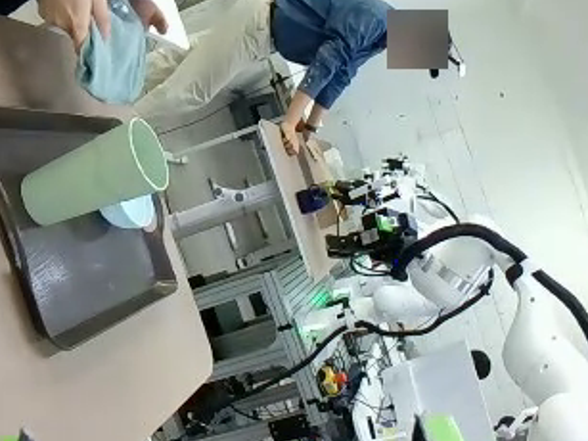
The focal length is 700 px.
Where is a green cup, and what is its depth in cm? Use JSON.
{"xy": [113, 167], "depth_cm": 72.7}
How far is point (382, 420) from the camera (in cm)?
272.2
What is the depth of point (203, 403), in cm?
264.4
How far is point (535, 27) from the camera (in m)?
5.26
